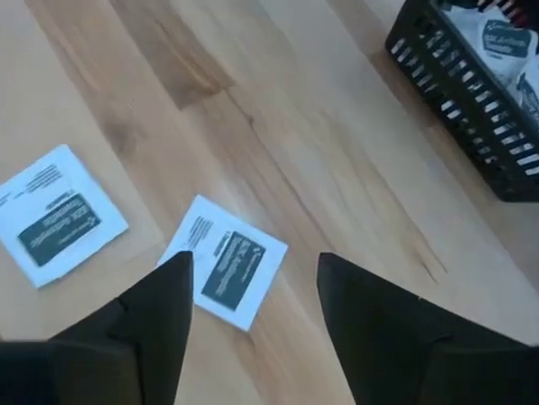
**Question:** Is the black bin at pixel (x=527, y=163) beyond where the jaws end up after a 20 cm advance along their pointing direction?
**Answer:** no

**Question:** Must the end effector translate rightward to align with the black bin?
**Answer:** yes

